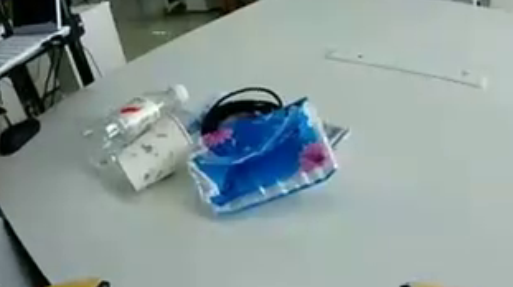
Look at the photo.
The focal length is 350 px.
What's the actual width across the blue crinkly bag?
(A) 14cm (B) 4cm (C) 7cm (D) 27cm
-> A
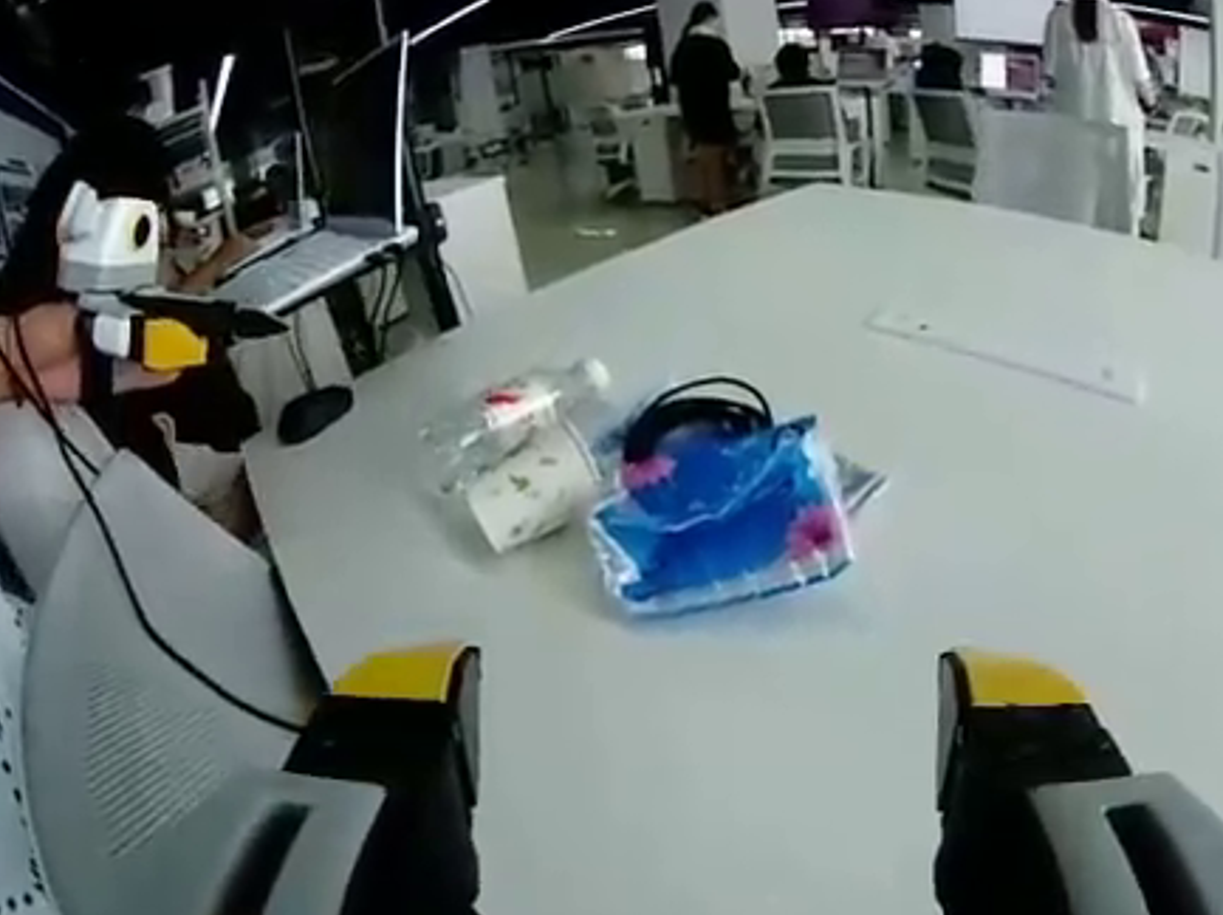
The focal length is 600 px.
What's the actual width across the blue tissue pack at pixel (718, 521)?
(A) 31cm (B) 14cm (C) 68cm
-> B
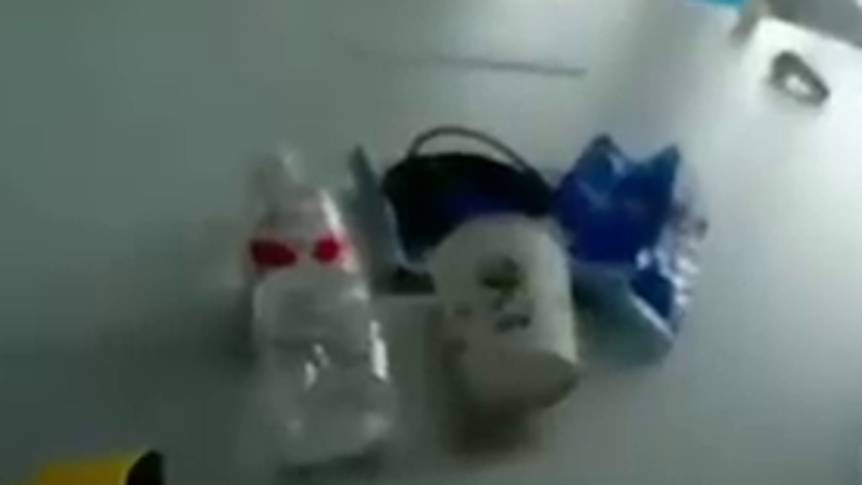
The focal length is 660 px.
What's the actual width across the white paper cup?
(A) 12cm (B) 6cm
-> B
